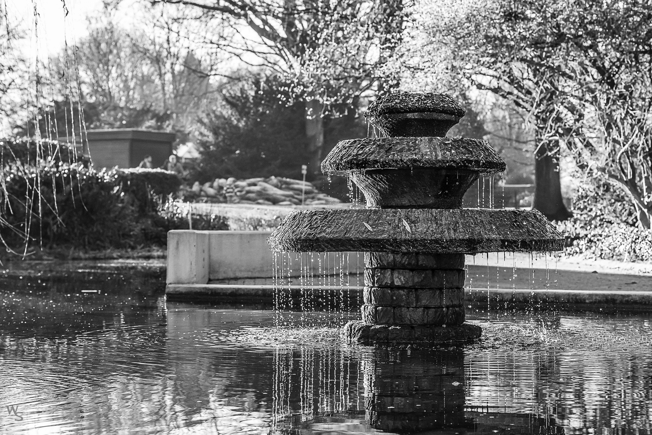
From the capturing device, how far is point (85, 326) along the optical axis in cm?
850

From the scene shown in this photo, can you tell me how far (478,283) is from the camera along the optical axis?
43.2ft

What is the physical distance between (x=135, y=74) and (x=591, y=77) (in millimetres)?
63841

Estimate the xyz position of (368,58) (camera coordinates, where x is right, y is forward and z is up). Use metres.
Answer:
(1.15, 25.28, 4.25)

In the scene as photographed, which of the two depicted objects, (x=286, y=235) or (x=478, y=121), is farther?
(x=478, y=121)

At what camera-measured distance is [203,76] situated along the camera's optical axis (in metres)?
40.3

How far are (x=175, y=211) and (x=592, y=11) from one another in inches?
472

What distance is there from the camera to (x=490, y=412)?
182 inches

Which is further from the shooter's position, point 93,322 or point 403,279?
point 93,322

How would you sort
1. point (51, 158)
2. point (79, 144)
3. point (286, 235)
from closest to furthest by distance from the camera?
point (51, 158), point (286, 235), point (79, 144)

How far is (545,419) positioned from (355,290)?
614 cm

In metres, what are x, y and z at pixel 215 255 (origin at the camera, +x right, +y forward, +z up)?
(-1.43, 12.28, -0.50)

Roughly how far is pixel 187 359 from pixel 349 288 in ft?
14.1

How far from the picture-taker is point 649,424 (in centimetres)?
431

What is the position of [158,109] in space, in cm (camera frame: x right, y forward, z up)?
(-1357, 7638, 872)

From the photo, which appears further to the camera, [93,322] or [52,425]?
[93,322]

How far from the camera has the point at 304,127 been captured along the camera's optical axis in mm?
40062

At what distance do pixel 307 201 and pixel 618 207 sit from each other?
18041 mm

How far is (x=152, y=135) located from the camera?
119ft

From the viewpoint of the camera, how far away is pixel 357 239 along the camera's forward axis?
22.0 feet

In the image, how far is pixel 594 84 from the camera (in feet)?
57.7

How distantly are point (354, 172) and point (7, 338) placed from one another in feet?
10.2

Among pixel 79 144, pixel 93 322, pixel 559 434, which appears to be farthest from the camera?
pixel 79 144
